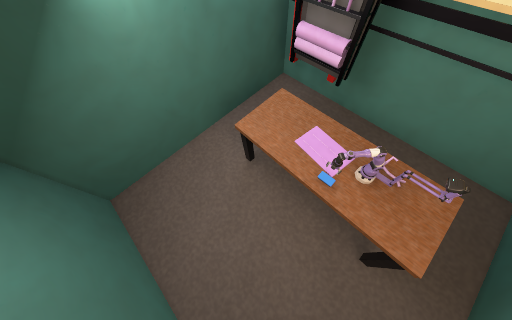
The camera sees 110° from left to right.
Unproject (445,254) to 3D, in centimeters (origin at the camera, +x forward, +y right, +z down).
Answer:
(188.3, 196.3, 97.9)

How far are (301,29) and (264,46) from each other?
2.544 feet

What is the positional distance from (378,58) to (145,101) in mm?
2655

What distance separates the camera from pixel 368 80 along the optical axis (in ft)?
7.726

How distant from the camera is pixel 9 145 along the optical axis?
1393 mm

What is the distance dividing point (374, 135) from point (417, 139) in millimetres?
482

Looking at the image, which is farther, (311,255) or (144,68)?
(311,255)

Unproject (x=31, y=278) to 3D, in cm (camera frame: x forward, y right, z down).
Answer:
(101.2, -125.0, 66.0)

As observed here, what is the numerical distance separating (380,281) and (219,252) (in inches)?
65.71

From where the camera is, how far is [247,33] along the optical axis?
7.509ft

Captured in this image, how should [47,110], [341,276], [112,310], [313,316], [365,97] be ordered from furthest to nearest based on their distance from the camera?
1. [365,97]
2. [341,276]
3. [313,316]
4. [47,110]
5. [112,310]

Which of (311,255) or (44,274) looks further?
(311,255)

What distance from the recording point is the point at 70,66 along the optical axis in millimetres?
1361

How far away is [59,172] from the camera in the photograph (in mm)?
1755

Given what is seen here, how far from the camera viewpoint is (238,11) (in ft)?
6.644

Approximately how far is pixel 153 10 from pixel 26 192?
175.4 cm

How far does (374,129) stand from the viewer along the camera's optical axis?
8.734 feet

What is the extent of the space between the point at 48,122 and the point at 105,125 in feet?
1.230

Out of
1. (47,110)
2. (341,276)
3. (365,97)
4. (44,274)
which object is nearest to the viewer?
(44,274)

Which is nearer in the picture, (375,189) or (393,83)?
(375,189)

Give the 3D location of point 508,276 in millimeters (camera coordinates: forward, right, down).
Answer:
(1619, 2248, 1037)

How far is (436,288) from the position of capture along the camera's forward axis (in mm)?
1757

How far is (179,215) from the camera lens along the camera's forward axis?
2243 millimetres
